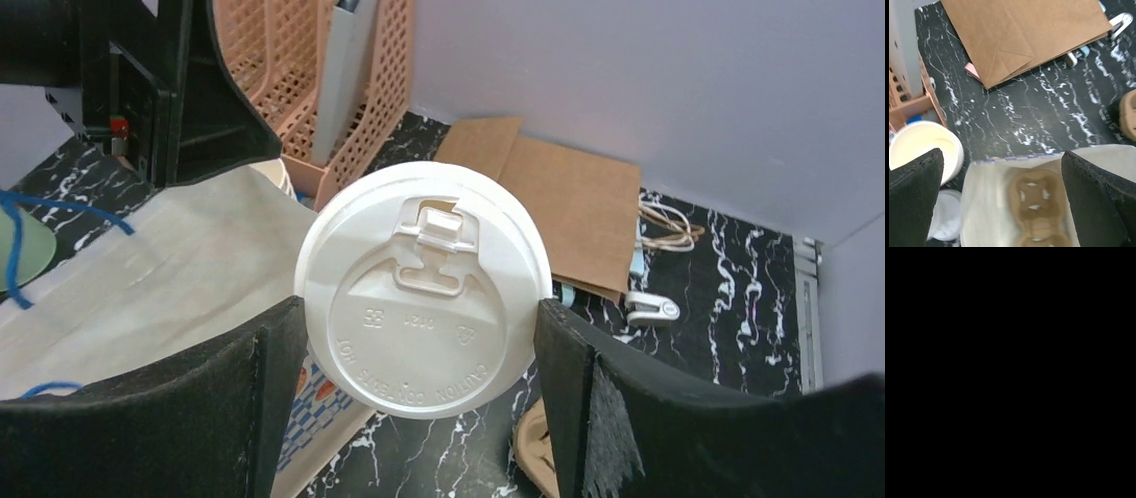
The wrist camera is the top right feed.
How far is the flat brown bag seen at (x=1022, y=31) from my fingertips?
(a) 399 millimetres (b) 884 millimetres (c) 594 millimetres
(a)
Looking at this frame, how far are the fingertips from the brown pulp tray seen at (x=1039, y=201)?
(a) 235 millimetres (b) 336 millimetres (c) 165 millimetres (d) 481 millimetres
(b)
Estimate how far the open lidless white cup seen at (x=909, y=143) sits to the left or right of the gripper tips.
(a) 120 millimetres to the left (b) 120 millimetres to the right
(a)
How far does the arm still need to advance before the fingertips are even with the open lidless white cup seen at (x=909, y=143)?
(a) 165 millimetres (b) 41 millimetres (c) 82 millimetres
(c)
